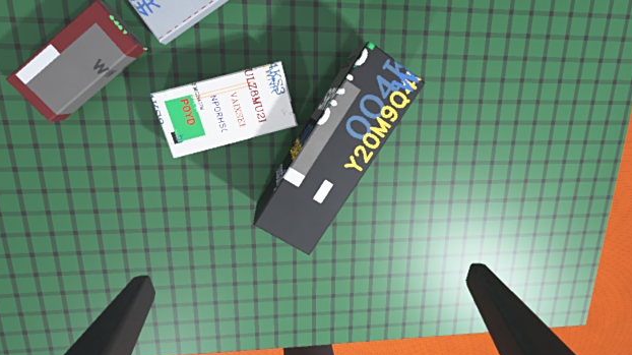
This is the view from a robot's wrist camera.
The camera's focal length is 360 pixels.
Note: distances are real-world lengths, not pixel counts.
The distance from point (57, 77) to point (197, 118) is 6 centimetres.
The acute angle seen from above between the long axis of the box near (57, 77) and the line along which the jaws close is 37°.
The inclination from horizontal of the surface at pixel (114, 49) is 0°.
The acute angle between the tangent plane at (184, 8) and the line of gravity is 90°.
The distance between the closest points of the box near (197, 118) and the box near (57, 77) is 2 centimetres.
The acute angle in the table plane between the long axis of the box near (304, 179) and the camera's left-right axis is 57°.
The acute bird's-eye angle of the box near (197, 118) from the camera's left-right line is 14°.
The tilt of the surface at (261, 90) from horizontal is 0°.
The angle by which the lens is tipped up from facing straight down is 15°.
